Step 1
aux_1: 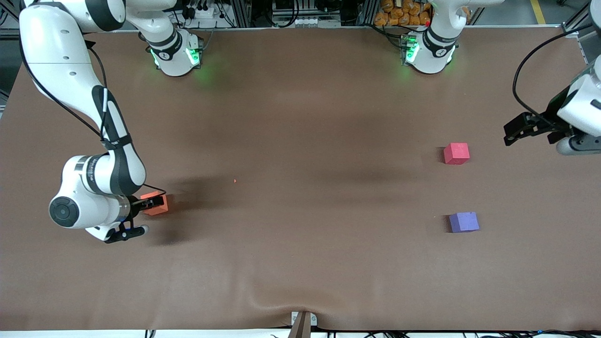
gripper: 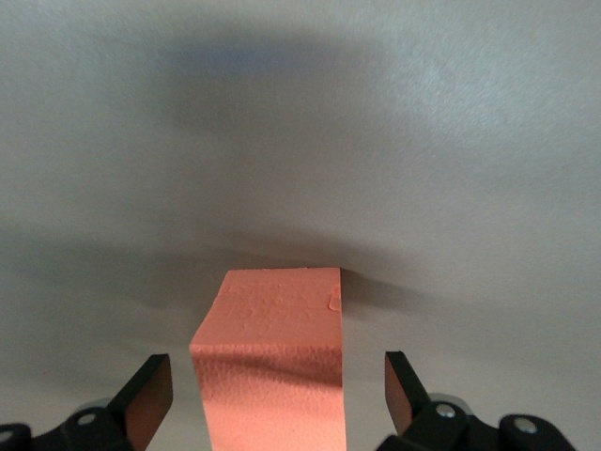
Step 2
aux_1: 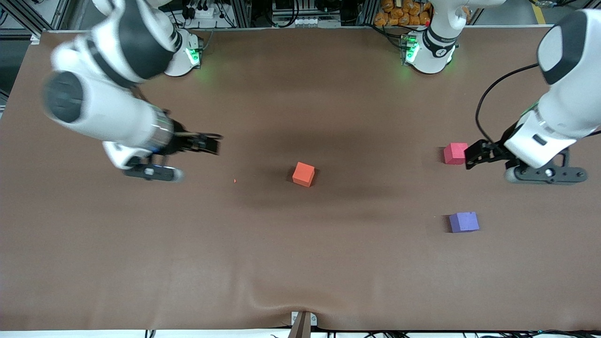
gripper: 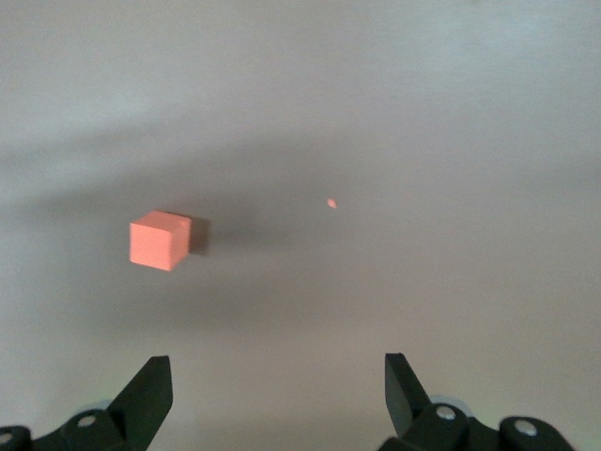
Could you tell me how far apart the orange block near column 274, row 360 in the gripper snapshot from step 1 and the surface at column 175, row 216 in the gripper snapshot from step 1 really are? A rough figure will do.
Straight line: 0.09 m.

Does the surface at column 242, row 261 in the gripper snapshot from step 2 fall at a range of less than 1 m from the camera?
yes

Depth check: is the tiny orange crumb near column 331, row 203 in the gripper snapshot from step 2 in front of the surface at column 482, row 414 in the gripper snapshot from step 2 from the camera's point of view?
yes

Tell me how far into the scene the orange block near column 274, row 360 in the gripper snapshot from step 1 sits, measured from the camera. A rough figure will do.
It's 0.14 m away.

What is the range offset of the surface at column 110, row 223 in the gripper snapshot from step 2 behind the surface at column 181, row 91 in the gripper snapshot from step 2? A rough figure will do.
Depth difference is 0.09 m.

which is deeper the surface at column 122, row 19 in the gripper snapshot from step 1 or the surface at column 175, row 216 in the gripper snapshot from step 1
It's the surface at column 175, row 216 in the gripper snapshot from step 1.

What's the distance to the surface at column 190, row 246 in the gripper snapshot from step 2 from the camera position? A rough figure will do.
0.57 m.

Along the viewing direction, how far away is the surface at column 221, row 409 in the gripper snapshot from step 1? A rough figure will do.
Maybe 0.15 m.

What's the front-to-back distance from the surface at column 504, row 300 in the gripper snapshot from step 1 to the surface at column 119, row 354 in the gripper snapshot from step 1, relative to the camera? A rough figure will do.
Roughly 0.04 m.

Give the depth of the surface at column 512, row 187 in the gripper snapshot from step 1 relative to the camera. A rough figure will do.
0.17 m, roughly.

